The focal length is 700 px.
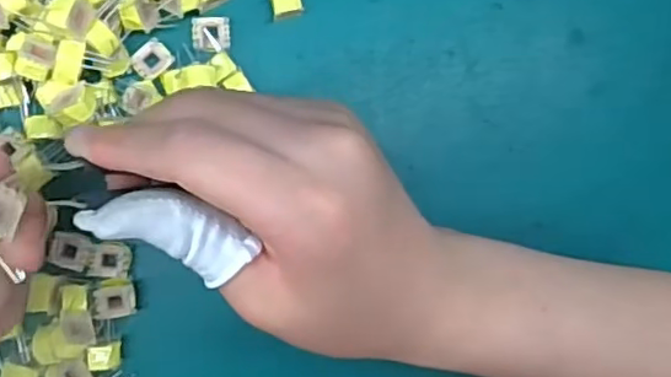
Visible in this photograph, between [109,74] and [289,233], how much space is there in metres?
0.14

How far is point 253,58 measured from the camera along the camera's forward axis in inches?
12.38

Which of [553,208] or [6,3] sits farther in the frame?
[553,208]

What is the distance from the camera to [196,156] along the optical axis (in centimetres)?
19.3

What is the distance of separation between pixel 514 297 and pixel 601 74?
5.64 inches

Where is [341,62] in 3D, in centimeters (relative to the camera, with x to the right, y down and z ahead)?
(0.3, -5.9, 32.1)

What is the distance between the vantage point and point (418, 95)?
1.070ft

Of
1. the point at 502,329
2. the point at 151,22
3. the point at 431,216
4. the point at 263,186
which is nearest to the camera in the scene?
the point at 263,186

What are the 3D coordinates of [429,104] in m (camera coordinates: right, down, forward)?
(0.044, -0.040, 0.327)

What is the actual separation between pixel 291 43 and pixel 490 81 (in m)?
0.10

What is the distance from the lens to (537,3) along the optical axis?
33.4cm

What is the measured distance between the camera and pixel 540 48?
1.096 feet

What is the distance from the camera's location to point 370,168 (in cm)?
21.2

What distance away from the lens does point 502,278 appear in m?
0.26

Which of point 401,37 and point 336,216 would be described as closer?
point 336,216

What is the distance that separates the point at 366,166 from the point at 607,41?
19.2cm

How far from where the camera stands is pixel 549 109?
1.105 feet

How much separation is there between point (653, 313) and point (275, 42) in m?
0.19

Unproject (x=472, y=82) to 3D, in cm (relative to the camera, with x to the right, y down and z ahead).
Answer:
(6.5, -5.1, 33.0)

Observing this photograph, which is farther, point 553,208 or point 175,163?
point 553,208

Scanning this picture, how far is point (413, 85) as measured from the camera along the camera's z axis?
0.33m

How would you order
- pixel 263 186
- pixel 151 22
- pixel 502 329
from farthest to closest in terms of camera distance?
pixel 151 22
pixel 502 329
pixel 263 186

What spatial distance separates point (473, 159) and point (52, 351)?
0.20 m
